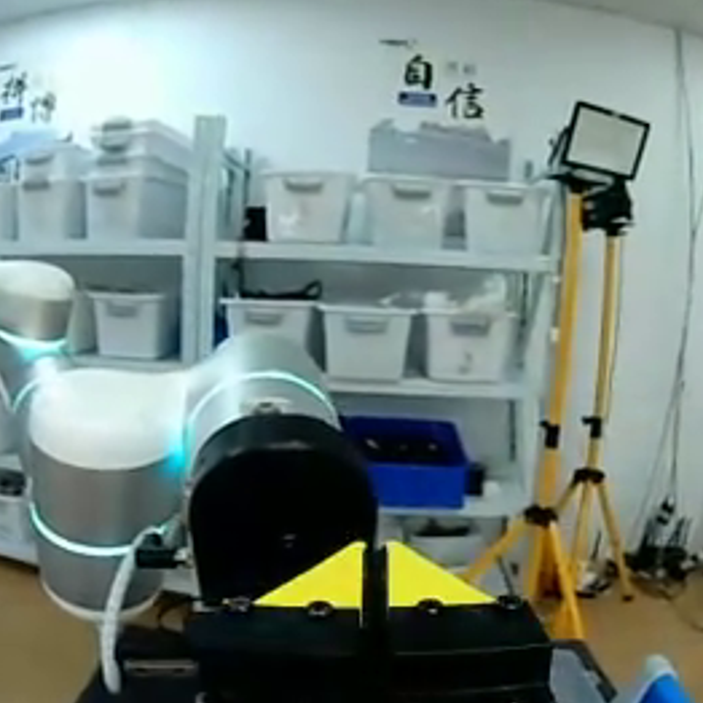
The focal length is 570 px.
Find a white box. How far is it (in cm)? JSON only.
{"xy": [363, 334], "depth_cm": 172.8}
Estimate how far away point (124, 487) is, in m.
0.30
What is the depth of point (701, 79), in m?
2.24
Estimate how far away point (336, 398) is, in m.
2.37
